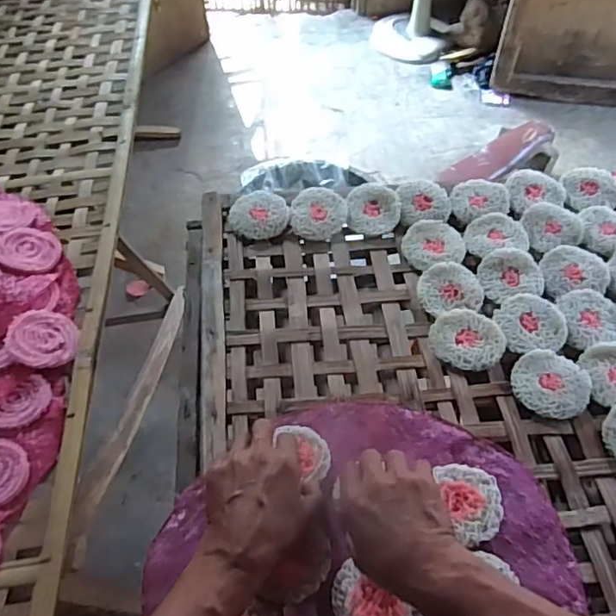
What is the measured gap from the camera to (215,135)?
213.7 cm

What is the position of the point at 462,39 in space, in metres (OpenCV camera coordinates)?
(0.639, -1.113, 2.316)

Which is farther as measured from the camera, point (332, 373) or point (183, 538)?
point (332, 373)

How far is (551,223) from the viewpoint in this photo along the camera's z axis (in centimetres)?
70.8

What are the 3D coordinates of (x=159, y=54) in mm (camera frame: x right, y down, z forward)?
(-593, -1014, 2241)

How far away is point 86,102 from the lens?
90.3cm

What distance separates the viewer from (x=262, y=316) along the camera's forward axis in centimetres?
67.0

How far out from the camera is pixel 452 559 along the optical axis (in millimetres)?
424

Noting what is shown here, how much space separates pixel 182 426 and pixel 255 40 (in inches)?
88.00

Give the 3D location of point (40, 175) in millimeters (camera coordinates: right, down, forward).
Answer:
(-396, -197, 830)

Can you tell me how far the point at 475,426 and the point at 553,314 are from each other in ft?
0.540

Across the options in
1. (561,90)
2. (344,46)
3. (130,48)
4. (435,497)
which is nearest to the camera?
(435,497)

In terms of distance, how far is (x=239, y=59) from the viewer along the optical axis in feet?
7.844

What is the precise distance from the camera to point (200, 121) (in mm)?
2178

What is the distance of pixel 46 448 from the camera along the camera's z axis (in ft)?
1.929

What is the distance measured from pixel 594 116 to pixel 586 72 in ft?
0.541

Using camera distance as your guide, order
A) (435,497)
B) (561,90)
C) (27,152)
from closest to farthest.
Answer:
(435,497) < (27,152) < (561,90)

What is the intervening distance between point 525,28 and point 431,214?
1.620 meters

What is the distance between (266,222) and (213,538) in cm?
40.5

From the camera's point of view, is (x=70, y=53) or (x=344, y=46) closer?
(x=70, y=53)

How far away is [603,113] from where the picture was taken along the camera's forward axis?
2.129m

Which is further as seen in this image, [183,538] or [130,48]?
[130,48]

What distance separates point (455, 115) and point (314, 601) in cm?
202.8
